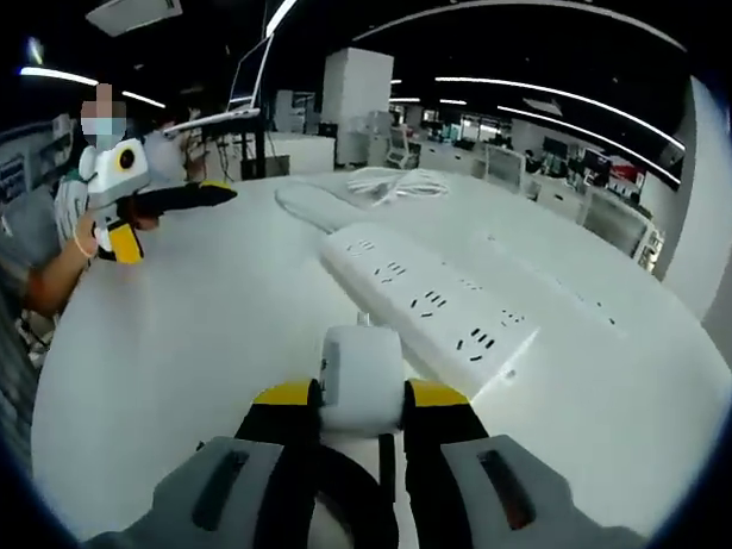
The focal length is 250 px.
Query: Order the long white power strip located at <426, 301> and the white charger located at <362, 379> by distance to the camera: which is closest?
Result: The white charger.
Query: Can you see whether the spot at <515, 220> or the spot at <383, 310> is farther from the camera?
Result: The spot at <515, 220>.
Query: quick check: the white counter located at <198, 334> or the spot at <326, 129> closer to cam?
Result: The white counter located at <198, 334>.
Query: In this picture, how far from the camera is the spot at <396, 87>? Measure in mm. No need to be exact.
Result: Approximately 4366 mm.
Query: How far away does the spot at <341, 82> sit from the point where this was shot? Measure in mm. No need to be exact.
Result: Approximately 3559 mm.
